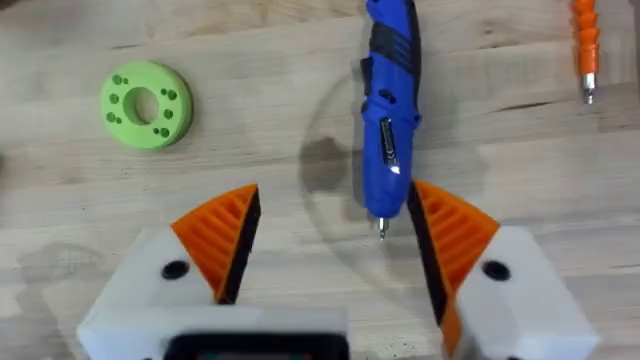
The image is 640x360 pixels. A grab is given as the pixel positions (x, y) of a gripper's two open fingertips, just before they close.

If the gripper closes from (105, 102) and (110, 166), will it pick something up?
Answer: No

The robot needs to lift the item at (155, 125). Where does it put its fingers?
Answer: [[148, 100], [155, 164]]

